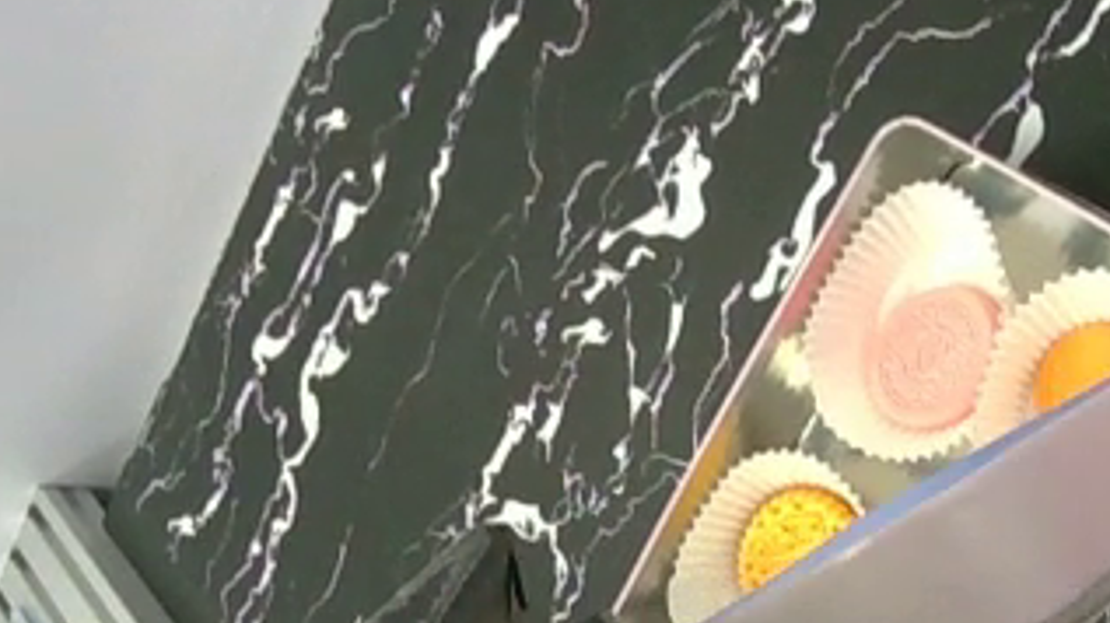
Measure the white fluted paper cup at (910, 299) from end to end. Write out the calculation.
Real span ≈ 8.2 cm
Opposite edges: (869, 451), (942, 184)
Span in pixels = √((942 - 869)² + (451 - 184)²) = 277 px
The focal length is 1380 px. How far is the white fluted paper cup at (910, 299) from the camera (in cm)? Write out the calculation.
Depth = focal length · real span / span in pixels = 1380 · 8.2 / 277 = 40.9 cm
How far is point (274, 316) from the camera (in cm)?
63.9
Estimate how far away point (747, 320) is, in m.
0.48
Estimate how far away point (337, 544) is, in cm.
59.9
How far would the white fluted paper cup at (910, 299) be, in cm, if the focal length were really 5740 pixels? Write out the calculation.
Depth = focal length · real span / span in pixels = 5740 · 8.2 / 277 = 169.9 cm
